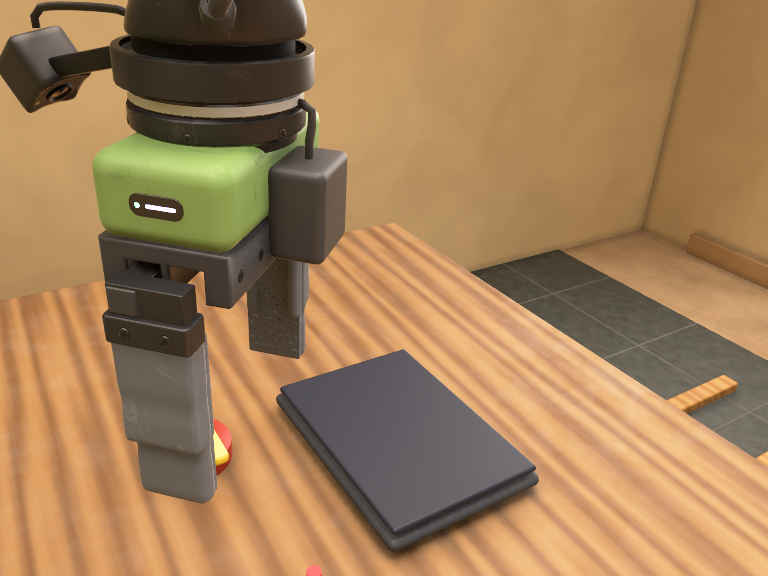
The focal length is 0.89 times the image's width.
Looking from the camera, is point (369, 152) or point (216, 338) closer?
point (216, 338)

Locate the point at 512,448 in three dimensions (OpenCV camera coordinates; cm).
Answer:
(14.7, 18.3, 78.5)

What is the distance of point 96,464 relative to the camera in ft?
2.558

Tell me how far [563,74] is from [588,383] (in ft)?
7.152

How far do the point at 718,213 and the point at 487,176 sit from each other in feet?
3.909

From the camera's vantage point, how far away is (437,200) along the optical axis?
2.766 metres

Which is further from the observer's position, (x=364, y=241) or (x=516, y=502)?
(x=364, y=241)

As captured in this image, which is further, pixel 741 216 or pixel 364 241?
pixel 741 216

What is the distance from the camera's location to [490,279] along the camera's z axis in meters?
2.988

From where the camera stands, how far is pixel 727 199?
3156 millimetres

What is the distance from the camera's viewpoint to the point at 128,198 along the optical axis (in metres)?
0.222

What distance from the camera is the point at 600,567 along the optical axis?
687 millimetres

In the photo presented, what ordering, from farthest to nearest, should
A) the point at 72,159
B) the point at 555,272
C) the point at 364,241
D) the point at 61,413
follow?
1. the point at 555,272
2. the point at 72,159
3. the point at 364,241
4. the point at 61,413

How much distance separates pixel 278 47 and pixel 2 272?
2065 mm

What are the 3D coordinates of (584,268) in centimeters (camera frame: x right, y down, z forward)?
(91.4, -8.9, 313.1)

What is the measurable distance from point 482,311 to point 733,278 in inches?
96.89

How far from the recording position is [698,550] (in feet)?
2.335

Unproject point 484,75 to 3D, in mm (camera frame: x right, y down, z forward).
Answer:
(384, -812, 2623)

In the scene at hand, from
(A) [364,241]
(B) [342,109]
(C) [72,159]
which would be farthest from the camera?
(B) [342,109]

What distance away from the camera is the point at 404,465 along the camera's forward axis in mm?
752

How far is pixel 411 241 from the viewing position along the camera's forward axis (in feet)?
4.485

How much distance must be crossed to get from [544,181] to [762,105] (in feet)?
3.147

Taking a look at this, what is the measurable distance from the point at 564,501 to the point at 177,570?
414mm
